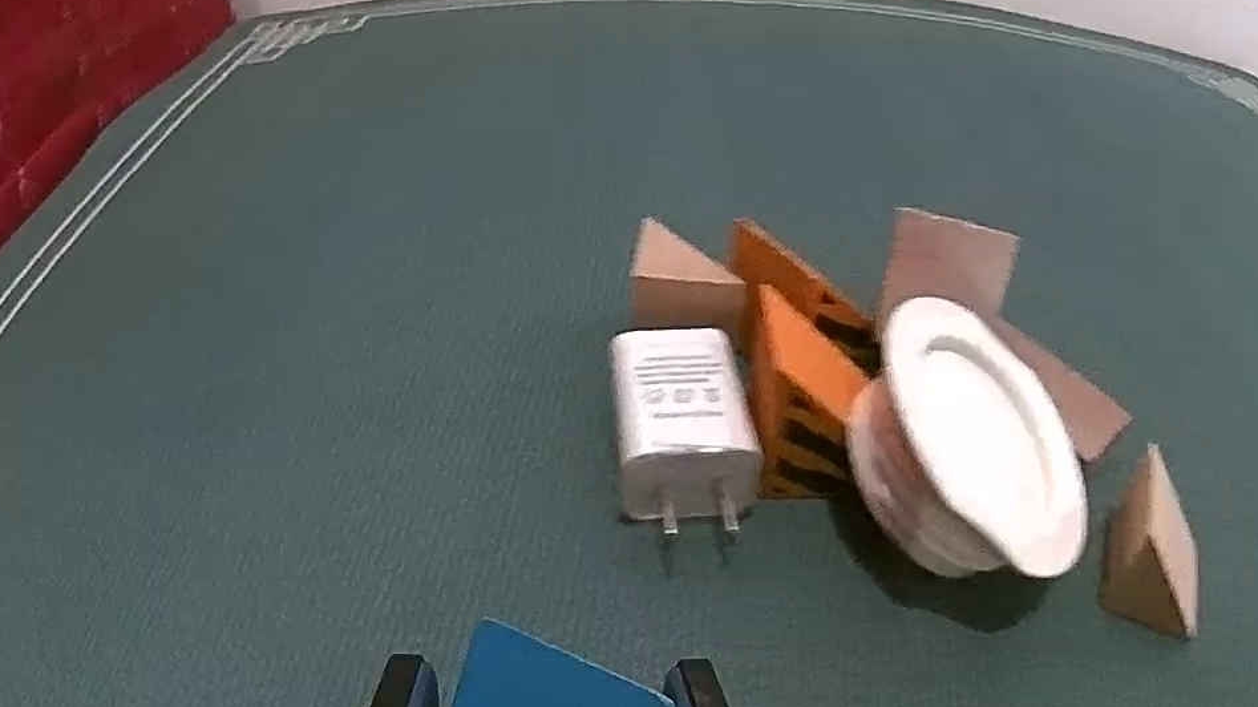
1. If something struck the white tilted dish at (975, 437) on its right as seen in the photo, would the white tilted dish at (975, 437) move toward the edge or the middle of the frame?
A. the edge B. the middle
B
2. Does the left half of the photo contain more or less of the white tilted dish at (975, 437) than the right half?
A. more B. less
B
